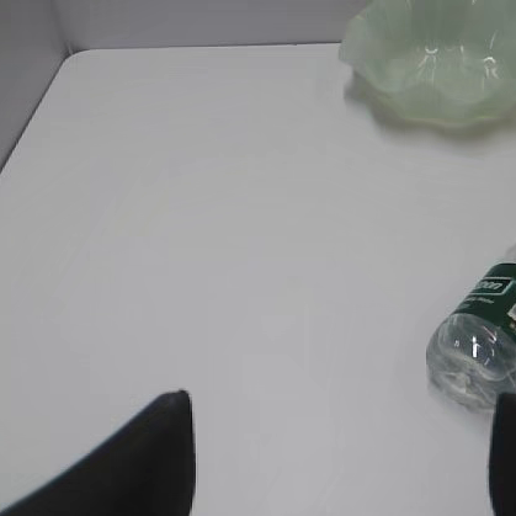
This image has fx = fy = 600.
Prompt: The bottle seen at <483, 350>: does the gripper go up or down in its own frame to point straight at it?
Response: down

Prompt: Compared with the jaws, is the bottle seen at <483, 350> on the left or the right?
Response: right

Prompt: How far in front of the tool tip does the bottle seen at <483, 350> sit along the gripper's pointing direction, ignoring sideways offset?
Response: 8.3 inches

